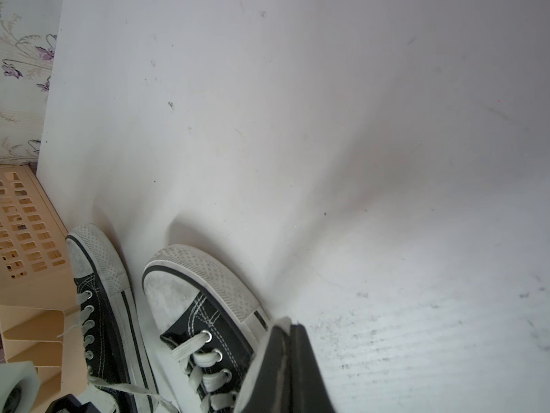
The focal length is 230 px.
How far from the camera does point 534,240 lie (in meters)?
0.09

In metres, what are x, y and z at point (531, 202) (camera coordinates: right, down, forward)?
(0.103, -0.001, 0.089)

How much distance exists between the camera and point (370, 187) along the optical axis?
0.12 m

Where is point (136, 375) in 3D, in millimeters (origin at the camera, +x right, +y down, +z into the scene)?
(-174, 199, 301)

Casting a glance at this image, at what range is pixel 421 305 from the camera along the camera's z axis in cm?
11.9

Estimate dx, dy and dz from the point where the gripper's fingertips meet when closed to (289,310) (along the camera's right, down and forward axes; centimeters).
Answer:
(0.7, 1.9, 7.1)

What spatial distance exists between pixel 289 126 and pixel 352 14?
59 millimetres

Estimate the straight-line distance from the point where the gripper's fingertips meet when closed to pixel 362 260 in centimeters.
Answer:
6.2

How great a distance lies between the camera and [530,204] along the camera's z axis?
0.09 m

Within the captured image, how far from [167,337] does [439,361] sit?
0.612 feet

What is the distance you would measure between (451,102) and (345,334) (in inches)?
5.17

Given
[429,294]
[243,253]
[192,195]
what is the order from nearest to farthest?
[429,294], [243,253], [192,195]

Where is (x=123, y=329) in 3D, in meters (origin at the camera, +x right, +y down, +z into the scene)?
(-0.187, 0.142, 0.294)

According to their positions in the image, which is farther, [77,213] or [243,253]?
[77,213]

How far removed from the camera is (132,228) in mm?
275

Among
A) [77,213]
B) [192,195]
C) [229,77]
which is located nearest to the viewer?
[229,77]

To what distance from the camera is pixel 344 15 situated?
0.11 m

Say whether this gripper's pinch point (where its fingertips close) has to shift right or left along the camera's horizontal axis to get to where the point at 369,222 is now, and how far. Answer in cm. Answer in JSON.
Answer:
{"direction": "right", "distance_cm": 4.8}

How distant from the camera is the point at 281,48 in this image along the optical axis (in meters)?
0.14

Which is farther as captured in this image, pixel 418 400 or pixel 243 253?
pixel 243 253

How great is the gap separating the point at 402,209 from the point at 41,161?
57.5 centimetres

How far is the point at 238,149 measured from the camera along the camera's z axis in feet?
0.54

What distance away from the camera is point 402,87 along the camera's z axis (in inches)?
4.17

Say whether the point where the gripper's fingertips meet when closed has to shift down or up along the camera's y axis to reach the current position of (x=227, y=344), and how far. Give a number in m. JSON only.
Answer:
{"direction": "down", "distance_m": 0.042}

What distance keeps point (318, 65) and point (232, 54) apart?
0.208ft

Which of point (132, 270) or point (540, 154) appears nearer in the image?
point (540, 154)

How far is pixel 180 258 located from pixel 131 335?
19.9 cm
